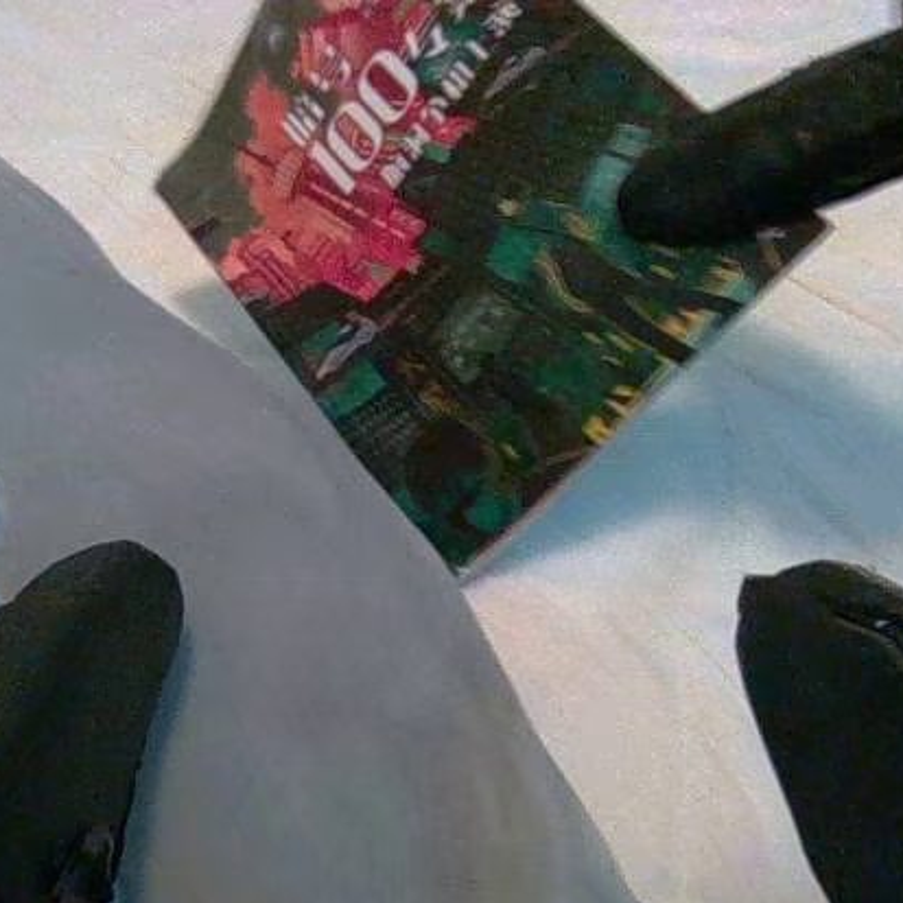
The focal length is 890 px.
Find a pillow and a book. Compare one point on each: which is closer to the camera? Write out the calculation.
Pillow: pixel (307, 700), depth: about 12.9 cm
Book: pixel (482, 239), depth: about 26.5 cm
Compare the depths: 12.9 < 26.5
Closer: pillow
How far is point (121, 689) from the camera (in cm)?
8.4
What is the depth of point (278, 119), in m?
0.305
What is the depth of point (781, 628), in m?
0.092
